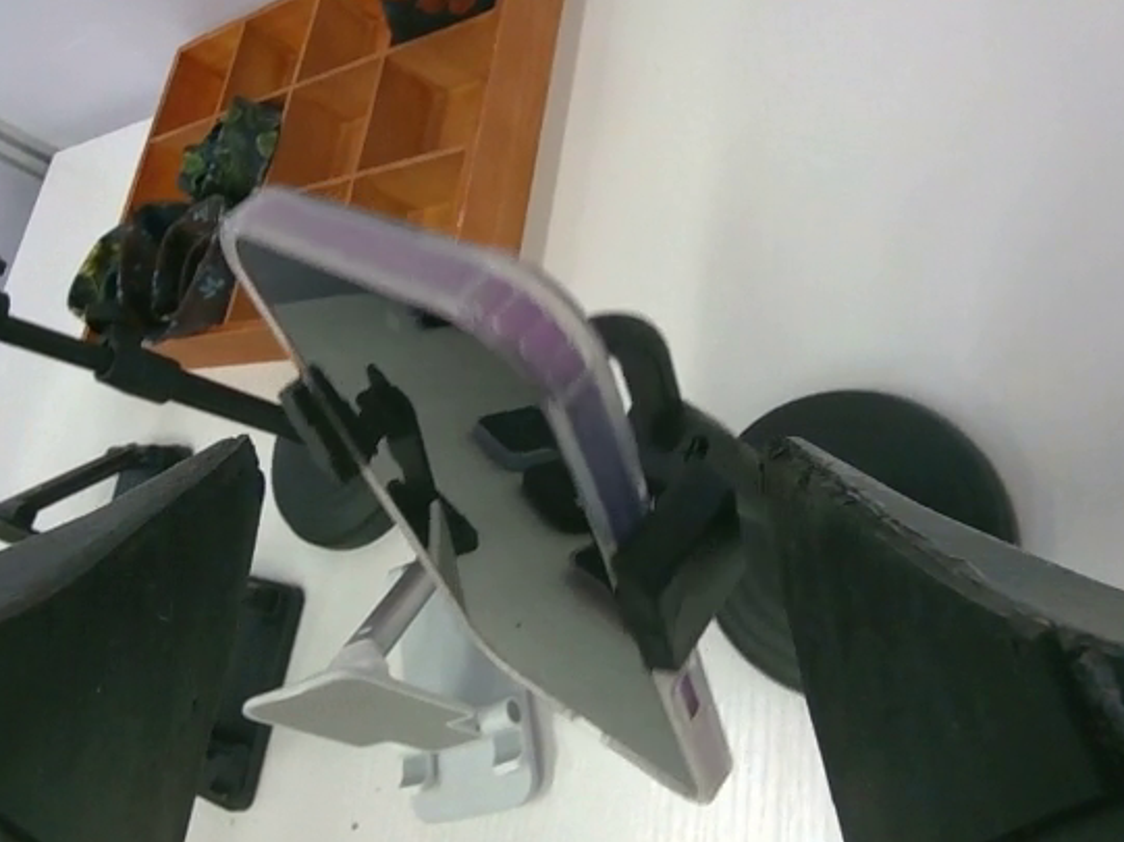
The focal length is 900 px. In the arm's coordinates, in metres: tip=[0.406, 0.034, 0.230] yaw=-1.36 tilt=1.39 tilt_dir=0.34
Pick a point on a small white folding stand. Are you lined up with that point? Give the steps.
Small white folding stand: at (453, 709)
Spot straight below the gripper: (509, 455)
Gap right in the image ≈ -0.146 m
Gap up in the image ≈ -0.020 m
Image right, in the arm's axes = (cos(yaw), sin(yaw)) = (cos(-1.36), sin(-1.36)) = (0.209, -0.978)
Image up, in the arm's axes = (-sin(yaw), cos(yaw)) = (0.978, 0.209)
Move = gap right × image right + gap up × image up = -0.146 × (0.209, -0.978) + (-0.020) × (0.978, 0.209) = (-0.050, 0.139) m
Target = tip + move = (0.406, 0.034) + (-0.050, 0.139) = (0.356, 0.173) m
Length of the move = √((-0.050)² + 0.139²) = 0.148 m
Lined up (within 0.02 m)? 0.148 ≥ 0.02, so no
